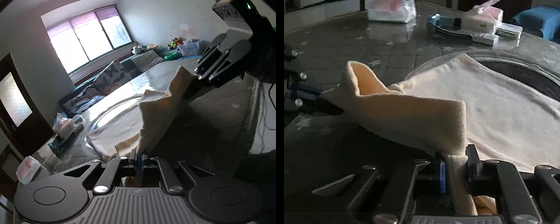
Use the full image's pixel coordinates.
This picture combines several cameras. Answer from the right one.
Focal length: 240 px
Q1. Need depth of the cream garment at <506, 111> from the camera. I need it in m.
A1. 0.290m

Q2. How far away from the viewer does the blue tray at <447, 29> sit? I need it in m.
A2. 0.562m

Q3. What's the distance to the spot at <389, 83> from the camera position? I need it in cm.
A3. 38.4cm

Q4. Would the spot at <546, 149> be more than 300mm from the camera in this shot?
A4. no

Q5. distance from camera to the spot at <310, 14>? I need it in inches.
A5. 128.4in

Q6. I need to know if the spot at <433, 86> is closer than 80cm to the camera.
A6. yes

